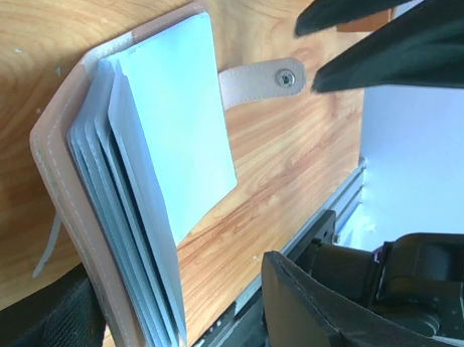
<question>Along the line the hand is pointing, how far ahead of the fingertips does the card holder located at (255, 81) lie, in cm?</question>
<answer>12.3 cm in the pointing direction.</answer>
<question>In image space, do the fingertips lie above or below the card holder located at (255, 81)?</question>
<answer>In the picture, the fingertips are below the card holder located at (255, 81).</answer>
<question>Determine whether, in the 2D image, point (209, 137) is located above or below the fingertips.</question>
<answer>Point (209, 137) appears above the fingertips in the 2D image.</answer>
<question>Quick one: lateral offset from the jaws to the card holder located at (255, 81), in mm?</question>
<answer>32 mm to the right or so.</answer>
